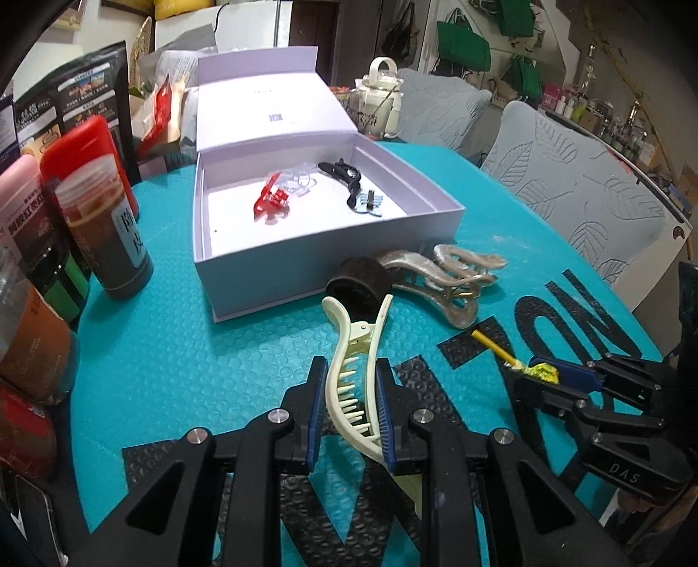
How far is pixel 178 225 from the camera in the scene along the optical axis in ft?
0.81

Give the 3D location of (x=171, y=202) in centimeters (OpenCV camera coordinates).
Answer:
(-22.6, -11.9, 27.4)

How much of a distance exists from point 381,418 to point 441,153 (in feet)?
1.71

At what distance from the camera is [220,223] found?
0.824 ft

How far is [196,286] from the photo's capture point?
19.8 cm

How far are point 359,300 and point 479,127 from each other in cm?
228.6

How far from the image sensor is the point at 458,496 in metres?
0.04

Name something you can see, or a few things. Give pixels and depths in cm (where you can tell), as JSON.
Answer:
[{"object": "clear clip", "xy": [297, 183]}, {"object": "black clip", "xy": [345, 175], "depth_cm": 31.4}, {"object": "open lilac box", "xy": [332, 244], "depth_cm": 17.8}, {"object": "cream hair clip", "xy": [356, 371]}, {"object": "red clip", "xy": [271, 203], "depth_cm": 26.0}]

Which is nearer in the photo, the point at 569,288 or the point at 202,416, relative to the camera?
the point at 202,416

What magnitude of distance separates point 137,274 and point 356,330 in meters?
0.20

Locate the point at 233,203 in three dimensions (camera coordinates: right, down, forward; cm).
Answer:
(-13.2, -10.5, 27.7)

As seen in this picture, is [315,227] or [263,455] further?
[315,227]

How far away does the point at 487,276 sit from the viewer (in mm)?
188

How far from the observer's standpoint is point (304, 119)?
0.31 meters

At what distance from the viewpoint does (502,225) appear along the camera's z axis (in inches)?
12.46

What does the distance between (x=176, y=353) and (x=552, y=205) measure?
63.7cm

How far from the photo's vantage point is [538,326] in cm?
20.9

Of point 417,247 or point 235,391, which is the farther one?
point 417,247
